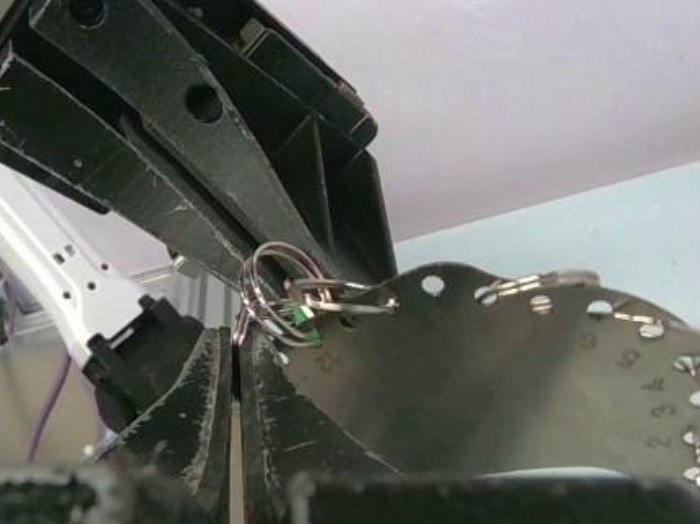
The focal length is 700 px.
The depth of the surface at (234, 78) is 0.18 meters.
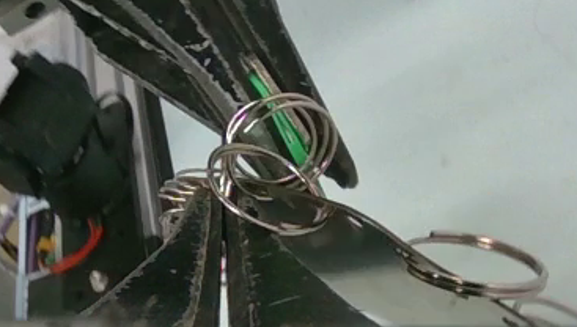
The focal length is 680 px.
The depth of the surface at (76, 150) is 0.49 meters.
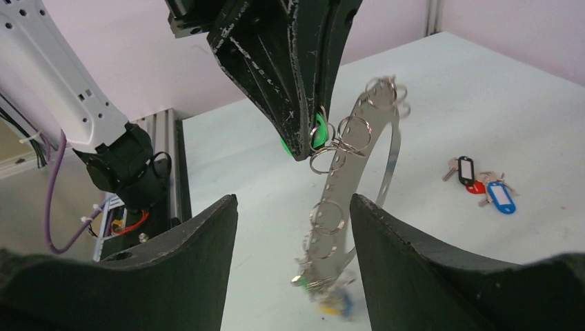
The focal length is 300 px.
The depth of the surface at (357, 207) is 0.13 meters.
